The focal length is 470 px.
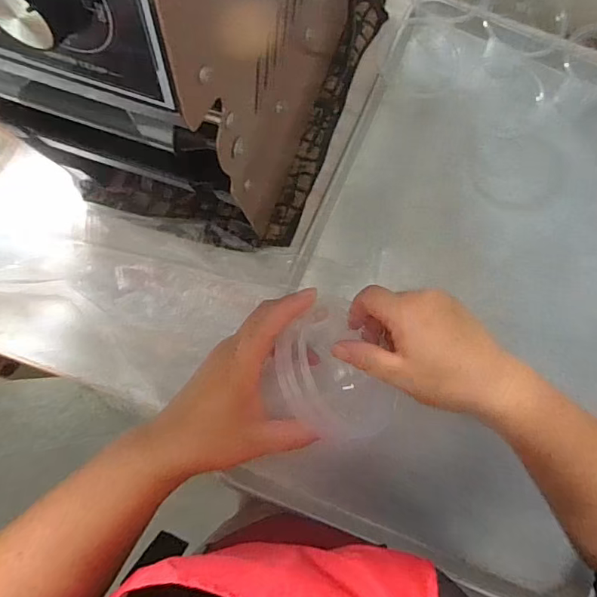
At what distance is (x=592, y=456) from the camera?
288 mm

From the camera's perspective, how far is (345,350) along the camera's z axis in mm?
335

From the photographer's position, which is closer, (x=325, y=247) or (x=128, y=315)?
(x=128, y=315)

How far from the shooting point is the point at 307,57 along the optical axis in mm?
545

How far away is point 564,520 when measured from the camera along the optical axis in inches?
12.86

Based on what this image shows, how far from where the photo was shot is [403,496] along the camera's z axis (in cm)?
51.7

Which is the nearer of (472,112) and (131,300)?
(131,300)

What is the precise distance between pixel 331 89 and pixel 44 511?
466 mm

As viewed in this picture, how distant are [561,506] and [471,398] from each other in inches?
4.40

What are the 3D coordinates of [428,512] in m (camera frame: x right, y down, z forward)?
(0.143, 0.225, 0.505)

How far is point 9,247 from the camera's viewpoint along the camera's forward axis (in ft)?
1.57

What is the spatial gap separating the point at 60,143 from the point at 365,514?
458 millimetres

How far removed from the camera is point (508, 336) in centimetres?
50.0

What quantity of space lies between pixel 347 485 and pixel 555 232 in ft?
1.21

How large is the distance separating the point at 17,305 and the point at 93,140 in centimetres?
25.4

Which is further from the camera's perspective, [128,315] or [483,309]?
[483,309]

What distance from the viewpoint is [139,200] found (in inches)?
21.92

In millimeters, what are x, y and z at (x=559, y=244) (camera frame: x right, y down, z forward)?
(303, -63, 495)

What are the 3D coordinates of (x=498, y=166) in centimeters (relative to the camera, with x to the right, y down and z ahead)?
(24.2, -16.0, 51.8)

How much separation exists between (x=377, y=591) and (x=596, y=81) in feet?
1.83

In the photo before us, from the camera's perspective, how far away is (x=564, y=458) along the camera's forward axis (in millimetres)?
288
